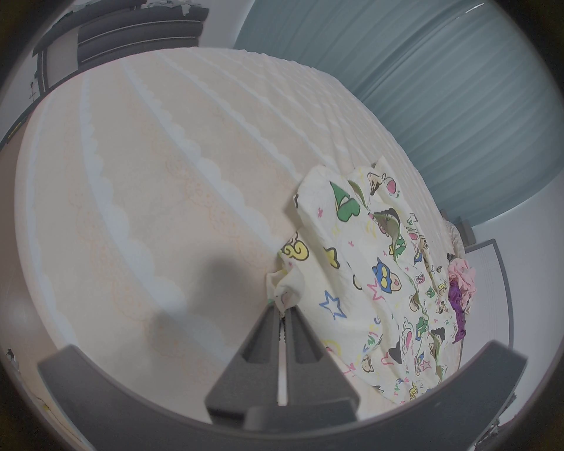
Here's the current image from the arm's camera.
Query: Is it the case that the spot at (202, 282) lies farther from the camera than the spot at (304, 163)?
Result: No.
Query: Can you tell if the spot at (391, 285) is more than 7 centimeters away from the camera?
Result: Yes.
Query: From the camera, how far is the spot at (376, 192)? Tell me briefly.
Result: The distance between the lens and the spot at (376, 192) is 23.7 centimeters.
